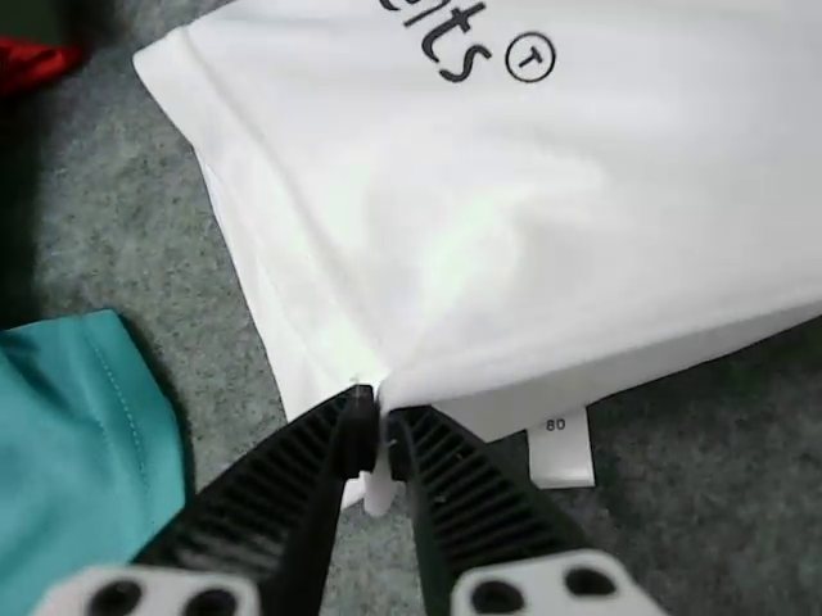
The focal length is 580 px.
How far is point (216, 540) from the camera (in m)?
0.083
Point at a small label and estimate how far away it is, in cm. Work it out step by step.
Pixel: (556, 447)
Edge pixels: (529, 452), (589, 447)
Apparent size = sqrt((589 - 529)^2 + (452 - 447)^2) = 60 px
Real size ≈ 1.4 cm
Depth = focal length * real size / apparent size = 580 * 1.4 / 60 = 13.5 cm
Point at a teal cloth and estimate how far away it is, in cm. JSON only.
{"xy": [76, 424], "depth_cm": 15.7}
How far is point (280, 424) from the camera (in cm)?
16.0
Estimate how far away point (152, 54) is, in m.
0.172
